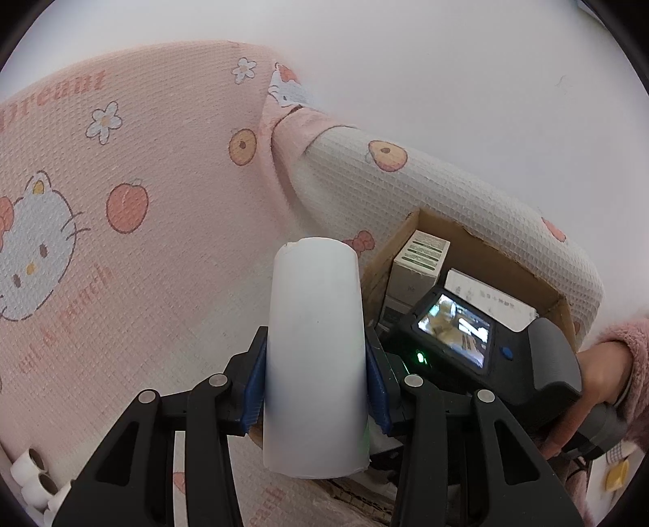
> Point to the pink cat-print blanket, then give the depth in centimeters.
(122, 203), 24 cm
> Give the pixel coordinates of an open cardboard box.
(410, 227)
> the depth at the white paper roll at (314, 345)? No need to be exact.
9 cm
